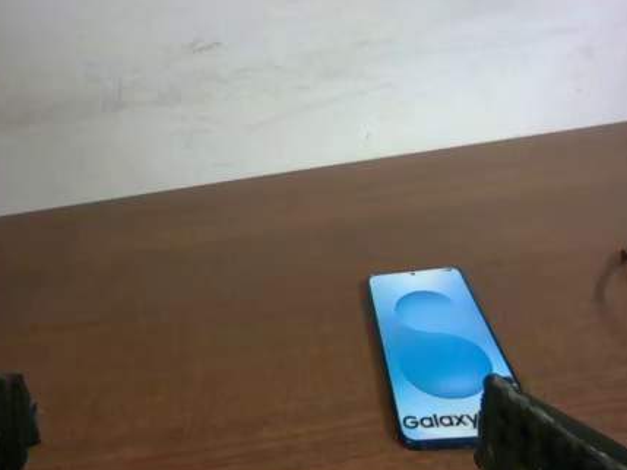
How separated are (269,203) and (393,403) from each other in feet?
1.023

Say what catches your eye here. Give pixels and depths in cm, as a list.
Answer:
- white wall (233,60): 55.5 cm

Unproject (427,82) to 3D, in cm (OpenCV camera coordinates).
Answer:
(13.8, -18.7, 59.6)

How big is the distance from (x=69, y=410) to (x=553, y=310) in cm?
35.0

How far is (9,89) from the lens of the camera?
53.5cm

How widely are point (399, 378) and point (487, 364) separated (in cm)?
5.6

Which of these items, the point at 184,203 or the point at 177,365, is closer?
the point at 177,365

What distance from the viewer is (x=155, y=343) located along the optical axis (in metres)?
0.364

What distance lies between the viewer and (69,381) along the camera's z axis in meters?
0.335

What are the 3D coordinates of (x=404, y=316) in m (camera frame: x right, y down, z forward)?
(0.066, 0.060, 0.359)

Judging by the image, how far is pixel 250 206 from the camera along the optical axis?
555 mm

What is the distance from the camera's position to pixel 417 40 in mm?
570

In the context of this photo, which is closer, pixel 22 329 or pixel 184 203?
pixel 22 329

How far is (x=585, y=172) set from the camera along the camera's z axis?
540 mm

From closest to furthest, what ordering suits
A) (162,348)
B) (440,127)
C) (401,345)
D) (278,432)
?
(278,432) → (401,345) → (162,348) → (440,127)

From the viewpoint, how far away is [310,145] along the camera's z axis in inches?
24.33

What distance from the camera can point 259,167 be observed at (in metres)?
0.624

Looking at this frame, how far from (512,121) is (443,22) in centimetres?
16.1
